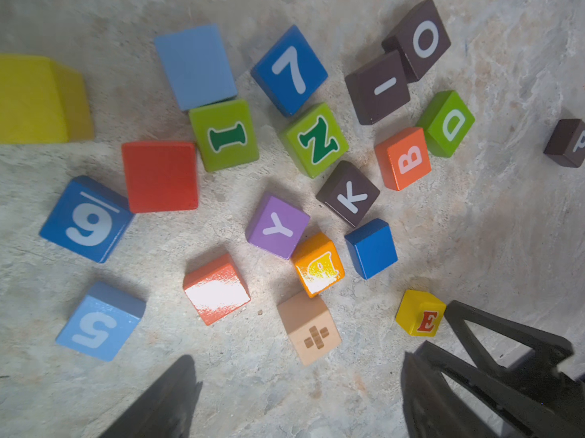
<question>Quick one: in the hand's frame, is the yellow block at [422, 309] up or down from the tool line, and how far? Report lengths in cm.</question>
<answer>down by 7.4 cm</answer>
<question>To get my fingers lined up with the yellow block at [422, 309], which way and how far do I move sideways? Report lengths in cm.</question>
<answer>right by 9.7 cm</answer>
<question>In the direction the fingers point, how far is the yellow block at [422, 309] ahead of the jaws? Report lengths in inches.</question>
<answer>approx. 3.7 in</answer>
